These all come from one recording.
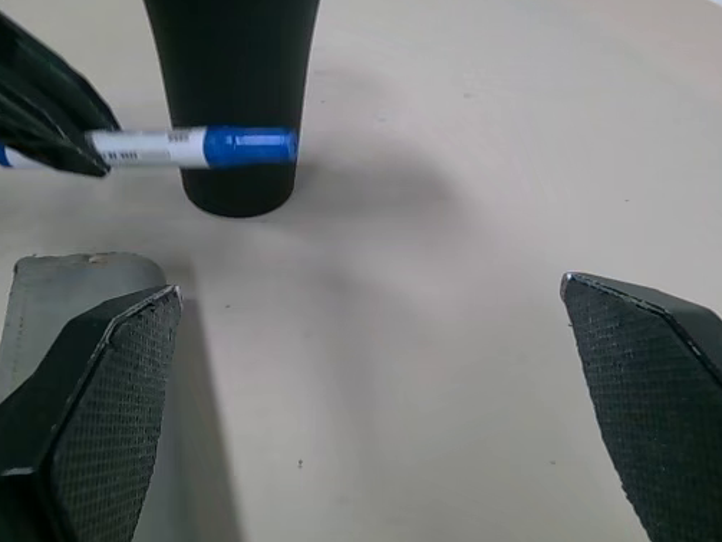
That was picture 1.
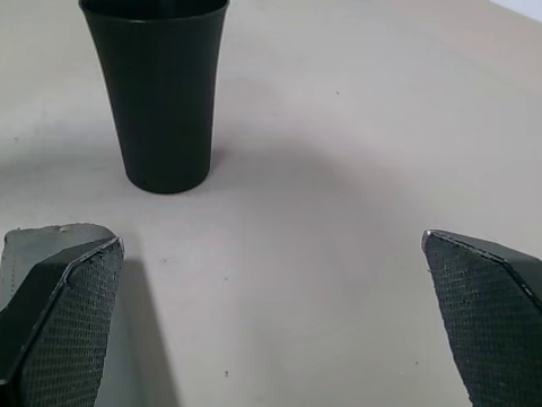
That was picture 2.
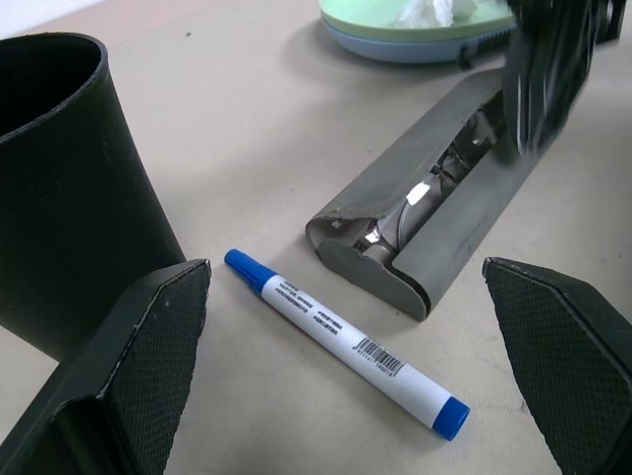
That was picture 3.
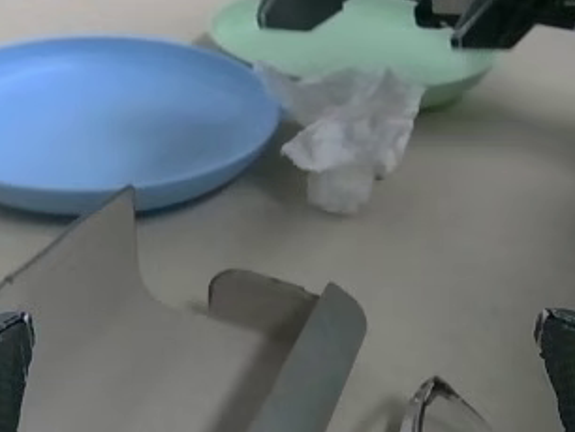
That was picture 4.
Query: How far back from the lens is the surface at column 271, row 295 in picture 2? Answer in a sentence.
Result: Relative to the camera, the surface at column 271, row 295 in picture 2 sits at a depth of 9.6 in.
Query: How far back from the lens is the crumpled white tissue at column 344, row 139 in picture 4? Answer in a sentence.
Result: Relative to the camera, the crumpled white tissue at column 344, row 139 in picture 4 sits at a depth of 14.1 in.
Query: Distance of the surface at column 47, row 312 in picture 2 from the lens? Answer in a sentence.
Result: Seen from the camera, the surface at column 47, row 312 in picture 2 lies at a depth of 2.5 in.
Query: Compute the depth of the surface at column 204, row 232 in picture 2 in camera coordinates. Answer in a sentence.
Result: In camera coordinates, the surface at column 204, row 232 in picture 2 has a depth of 11.0 in.
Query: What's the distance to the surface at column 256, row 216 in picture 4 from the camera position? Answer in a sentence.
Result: The surface at column 256, row 216 in picture 4 has a depth from the camera of 14.1 in.
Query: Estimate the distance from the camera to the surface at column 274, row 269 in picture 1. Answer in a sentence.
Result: The surface at column 274, row 269 in picture 1 is at a depth of 10.7 in.
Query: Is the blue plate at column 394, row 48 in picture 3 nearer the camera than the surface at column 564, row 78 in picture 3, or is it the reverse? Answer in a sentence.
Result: Of the blue plate at column 394, row 48 in picture 3 and the surface at column 564, row 78 in picture 3, nearest the camera position is the surface at column 564, row 78 in picture 3.
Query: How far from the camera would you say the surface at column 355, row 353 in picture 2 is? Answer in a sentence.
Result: As far as I can tell, the surface at column 355, row 353 in picture 2 is 8.5 in from the camera.
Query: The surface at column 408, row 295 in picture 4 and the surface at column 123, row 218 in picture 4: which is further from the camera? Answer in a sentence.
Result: Of the surface at column 408, row 295 in picture 4 and the surface at column 123, row 218 in picture 4, the more distant from the viewpoint is the surface at column 408, row 295 in picture 4.
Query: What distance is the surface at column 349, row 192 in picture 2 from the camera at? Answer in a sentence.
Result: The camera is separated from the surface at column 349, row 192 in picture 2 by 12.7 in.
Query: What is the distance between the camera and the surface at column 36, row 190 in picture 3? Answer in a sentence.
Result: The camera sees the surface at column 36, row 190 in picture 3 at a depth of 3.7 in.
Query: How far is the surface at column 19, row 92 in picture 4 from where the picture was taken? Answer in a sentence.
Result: Looking through the camera, the surface at column 19, row 92 in picture 4 is about 17.4 in away.
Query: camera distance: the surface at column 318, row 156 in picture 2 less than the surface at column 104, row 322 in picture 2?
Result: No.
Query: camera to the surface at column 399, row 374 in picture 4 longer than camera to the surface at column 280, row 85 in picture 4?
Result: No.
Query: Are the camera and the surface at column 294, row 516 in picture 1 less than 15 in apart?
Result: Yes.
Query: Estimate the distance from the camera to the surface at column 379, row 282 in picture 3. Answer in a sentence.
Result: Measured from the camera, the surface at column 379, row 282 in picture 3 is 7.0 in away.
